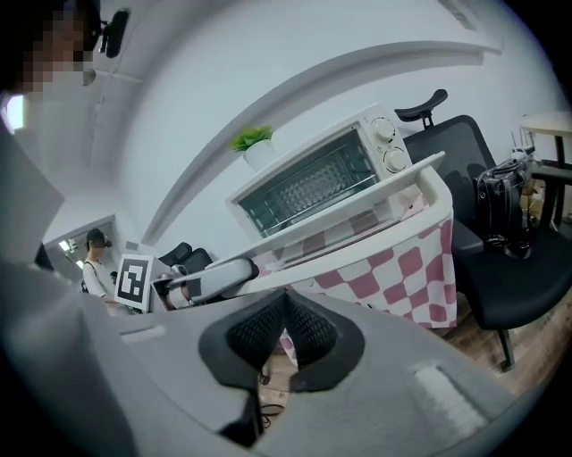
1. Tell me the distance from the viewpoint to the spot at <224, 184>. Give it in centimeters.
102.3
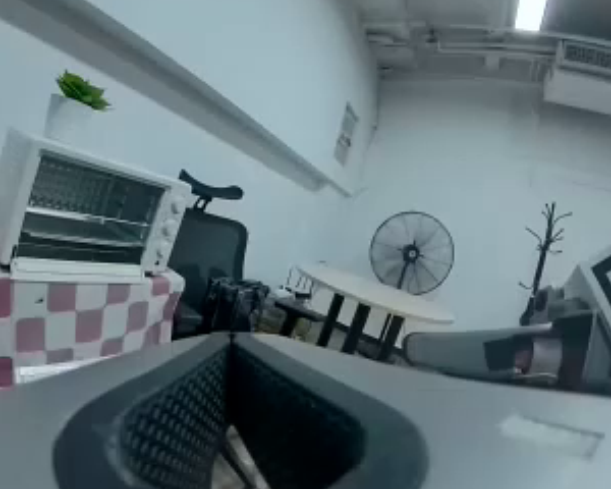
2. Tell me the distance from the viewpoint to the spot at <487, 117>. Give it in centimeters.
292.8
